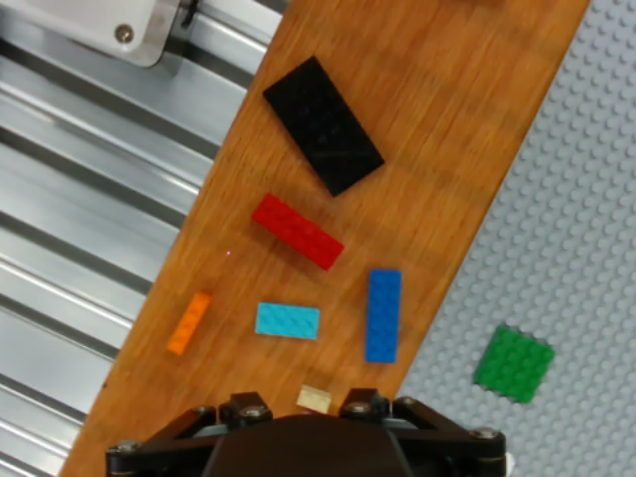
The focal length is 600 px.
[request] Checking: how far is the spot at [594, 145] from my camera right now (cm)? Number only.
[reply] 30.9
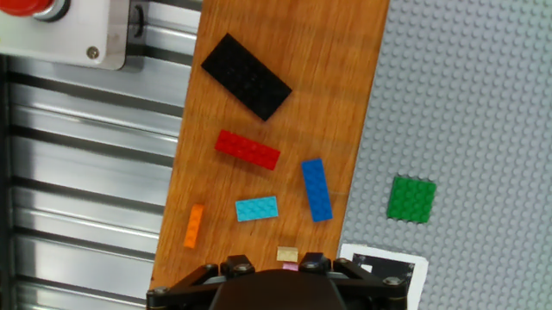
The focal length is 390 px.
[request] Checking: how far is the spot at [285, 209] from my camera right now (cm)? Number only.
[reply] 30.8
